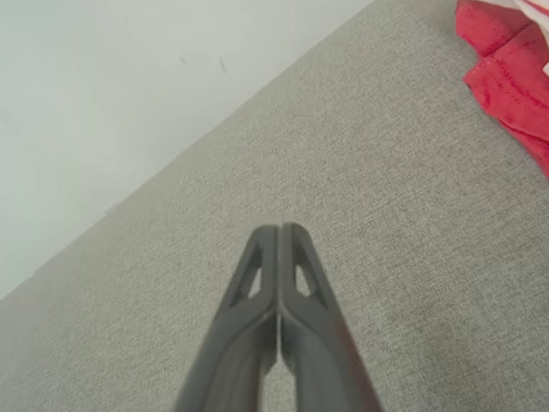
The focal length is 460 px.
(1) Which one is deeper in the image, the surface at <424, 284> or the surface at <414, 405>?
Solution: the surface at <424, 284>
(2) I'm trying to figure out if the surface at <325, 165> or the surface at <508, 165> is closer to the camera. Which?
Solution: the surface at <508, 165>
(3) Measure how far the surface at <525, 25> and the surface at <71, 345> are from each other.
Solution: about 35.4 centimetres
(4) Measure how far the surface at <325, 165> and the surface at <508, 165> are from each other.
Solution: about 10.7 centimetres
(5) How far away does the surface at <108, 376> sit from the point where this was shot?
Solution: about 28.7 centimetres
